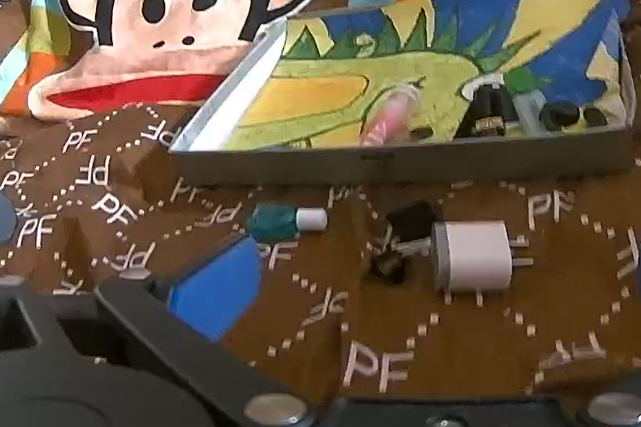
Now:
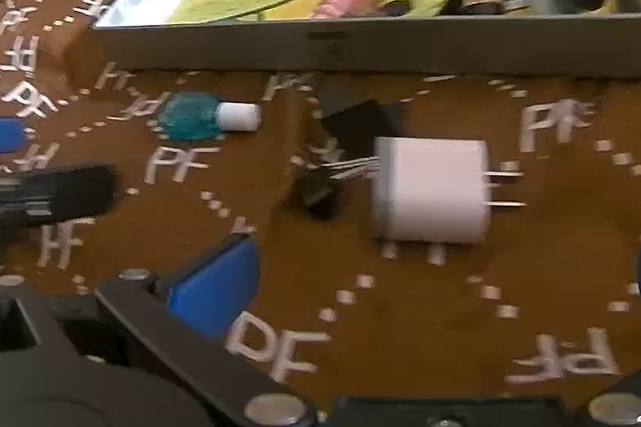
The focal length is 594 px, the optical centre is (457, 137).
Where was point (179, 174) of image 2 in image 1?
[271, 263]
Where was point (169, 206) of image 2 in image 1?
[272, 284]
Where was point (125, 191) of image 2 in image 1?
hidden
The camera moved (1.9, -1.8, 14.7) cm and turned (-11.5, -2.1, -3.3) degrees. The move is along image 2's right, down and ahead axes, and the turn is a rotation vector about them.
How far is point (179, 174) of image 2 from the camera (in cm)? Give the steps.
Same point in image 1: (271, 263)
Lens distortion: too large to triangulate
Estimated depth ≈ 27.5 cm
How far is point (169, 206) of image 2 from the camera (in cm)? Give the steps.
Same point in image 1: (272, 284)
Lens distortion: too large to triangulate
Estimated depth ≈ 25.5 cm
